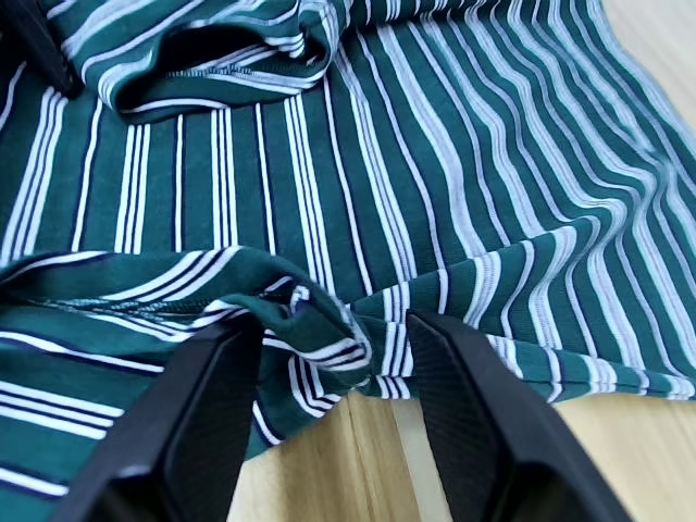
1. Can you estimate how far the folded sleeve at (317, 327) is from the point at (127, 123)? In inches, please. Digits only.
6
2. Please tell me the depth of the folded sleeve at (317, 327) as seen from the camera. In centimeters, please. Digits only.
9
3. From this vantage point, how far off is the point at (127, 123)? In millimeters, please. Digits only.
160
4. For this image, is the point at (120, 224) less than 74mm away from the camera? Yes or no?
no
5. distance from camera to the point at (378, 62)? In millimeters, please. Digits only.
193
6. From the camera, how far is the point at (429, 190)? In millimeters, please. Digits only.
158
